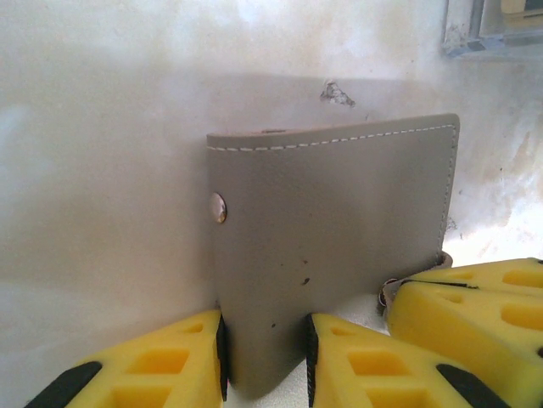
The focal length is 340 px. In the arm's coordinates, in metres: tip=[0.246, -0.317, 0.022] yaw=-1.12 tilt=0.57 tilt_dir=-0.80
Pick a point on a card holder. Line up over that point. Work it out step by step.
Card holder: at (331, 238)
Spot straight below the gripper: (268, 328)
Offset right in the image ≈ 0.012 m
Offset up in the image ≈ 0.027 m
Image right, in the arm's axes = (cos(yaw), sin(yaw)) = (cos(-1.12), sin(-1.12)) = (0.436, -0.900)
Image up, in the arm's axes = (-sin(yaw), cos(yaw)) = (0.900, 0.436)
Move = offset right × image right + offset up × image up = 0.012 × (0.436, -0.900) + 0.027 × (0.900, 0.436) = (0.030, 0.001) m
Goal = tip + move = (0.246, -0.317) + (0.030, 0.001) = (0.276, -0.316) m
Distance to move = √(0.030² + 0.001²) = 0.030 m
Already lined up (within 0.02 m)? 0.030 ≥ 0.02, so no
